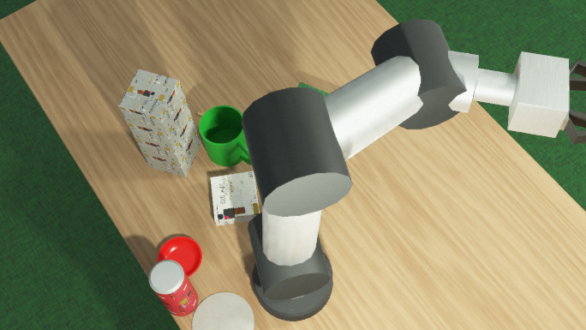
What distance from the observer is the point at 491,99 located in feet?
3.033

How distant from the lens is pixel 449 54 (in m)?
0.921

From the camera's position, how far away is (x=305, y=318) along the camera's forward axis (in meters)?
1.158

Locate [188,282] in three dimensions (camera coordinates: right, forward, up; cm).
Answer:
(-15.9, 110.9, -17.9)

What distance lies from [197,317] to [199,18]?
610mm

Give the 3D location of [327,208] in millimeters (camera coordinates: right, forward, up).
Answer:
(60, 1250, -75)

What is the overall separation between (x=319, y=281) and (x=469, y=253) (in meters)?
0.298

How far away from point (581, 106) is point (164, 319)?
55.66 inches

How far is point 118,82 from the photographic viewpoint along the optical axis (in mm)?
1392

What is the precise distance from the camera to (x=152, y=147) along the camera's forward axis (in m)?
1.220

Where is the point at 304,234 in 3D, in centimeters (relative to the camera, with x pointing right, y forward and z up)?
(1.5, 91.5, -8.8)

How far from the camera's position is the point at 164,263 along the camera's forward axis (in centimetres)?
108.0

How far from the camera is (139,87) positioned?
1.129 m

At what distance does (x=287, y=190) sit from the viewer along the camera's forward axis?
2.460 ft

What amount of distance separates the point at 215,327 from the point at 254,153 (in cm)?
48.2

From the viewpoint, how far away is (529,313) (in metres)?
1.151
